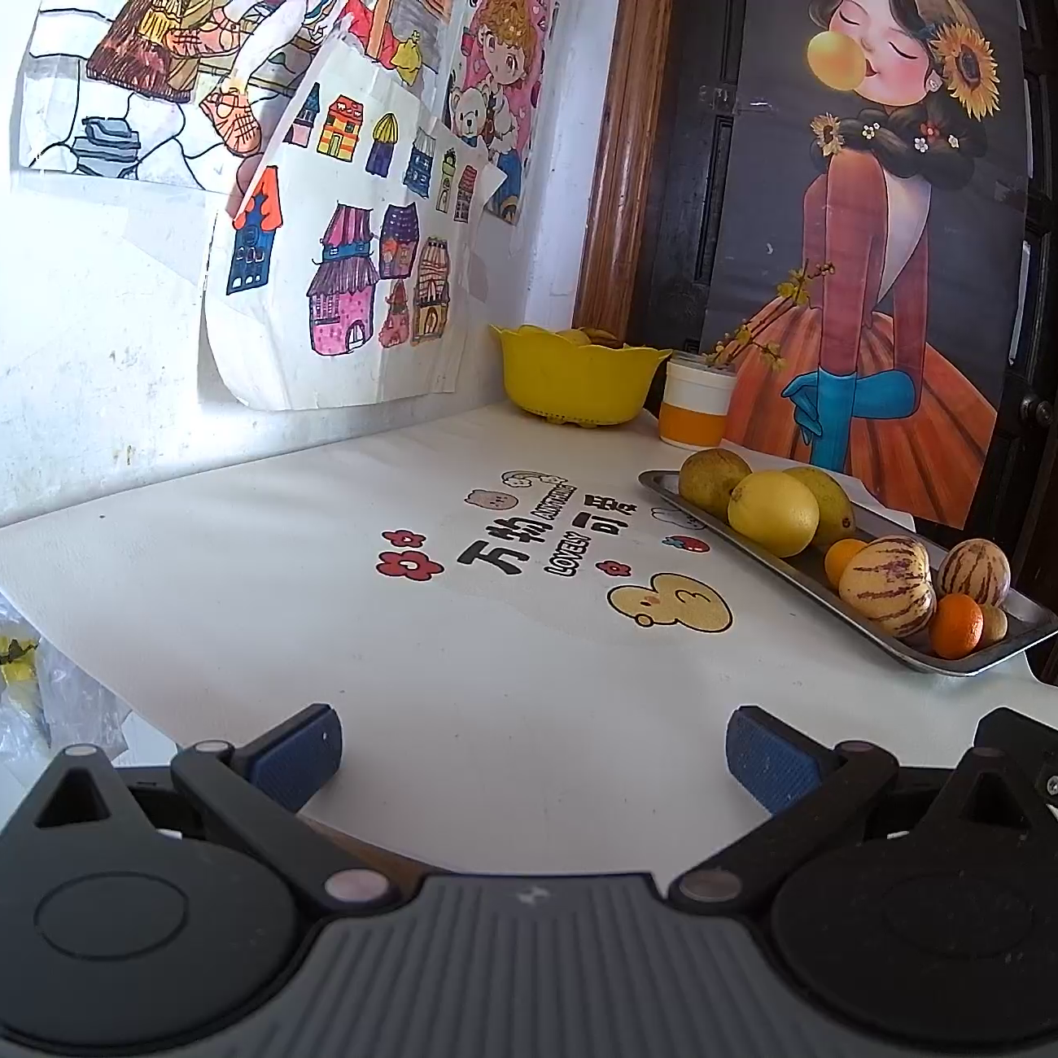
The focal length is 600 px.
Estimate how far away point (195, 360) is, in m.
0.274
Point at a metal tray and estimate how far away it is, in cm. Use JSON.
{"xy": [1042, 622], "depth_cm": 28.7}
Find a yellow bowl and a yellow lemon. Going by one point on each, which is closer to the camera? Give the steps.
Yellow bowl: at (562, 380), depth ≈ 61.8 cm
Yellow lemon: at (771, 509), depth ≈ 33.6 cm
Depths: 33.6 < 61.8
Closer to the camera: yellow lemon
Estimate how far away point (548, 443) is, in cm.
57.0
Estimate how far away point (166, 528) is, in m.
0.215
